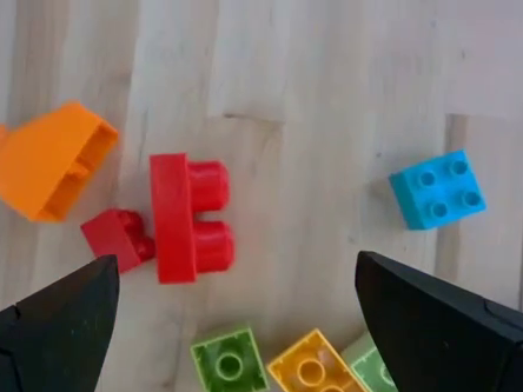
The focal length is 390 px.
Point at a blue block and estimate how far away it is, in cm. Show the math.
Location: (436, 188)
Opposite edges: (425, 160), (449, 223)
Apparent size = sqrt((449 - 425)^2 + (223 - 160)^2) = 67 px
Physical size ≈ 3.3 cm
Distance from the camera = focal length * physical size / apparent size = 390 * 3.3 / 67 = 19.2 cm
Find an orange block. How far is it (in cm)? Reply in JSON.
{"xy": [47, 159], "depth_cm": 19.3}
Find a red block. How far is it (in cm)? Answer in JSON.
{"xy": [189, 220], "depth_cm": 18.5}
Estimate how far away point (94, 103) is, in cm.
22.6
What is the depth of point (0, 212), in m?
0.227
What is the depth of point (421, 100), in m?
0.210
